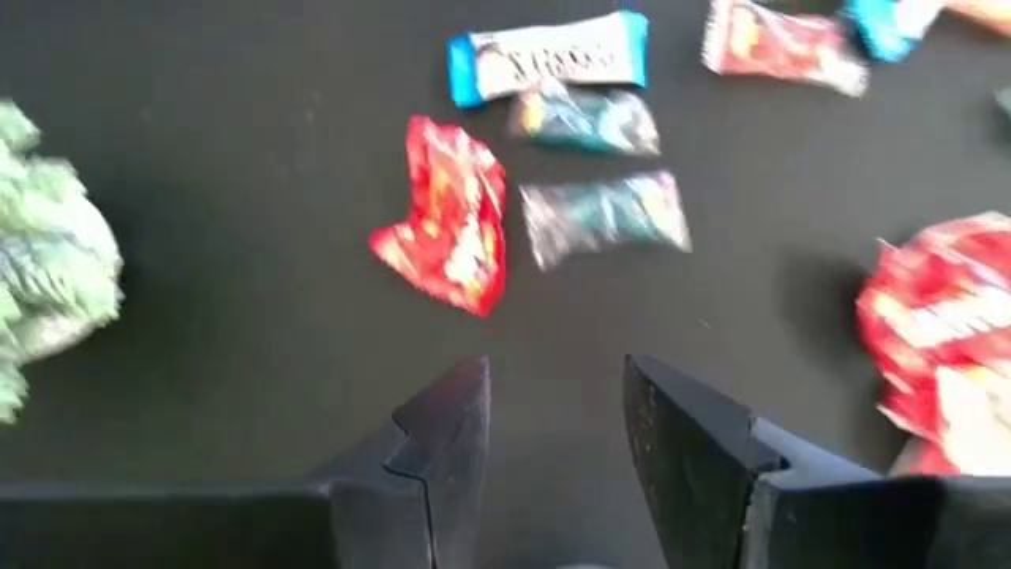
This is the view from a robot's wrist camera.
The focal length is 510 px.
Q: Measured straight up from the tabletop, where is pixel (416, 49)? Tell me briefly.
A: It's 0 millimeters up.
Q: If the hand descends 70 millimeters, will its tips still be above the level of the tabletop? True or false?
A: True
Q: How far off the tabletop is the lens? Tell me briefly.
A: The camera is at 252 millimeters.
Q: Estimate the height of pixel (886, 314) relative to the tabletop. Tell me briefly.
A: Its height is 22 millimeters.
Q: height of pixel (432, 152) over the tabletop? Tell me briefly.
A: It's 19 millimeters up.
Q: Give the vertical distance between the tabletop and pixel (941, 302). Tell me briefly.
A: Its height is 19 millimeters.
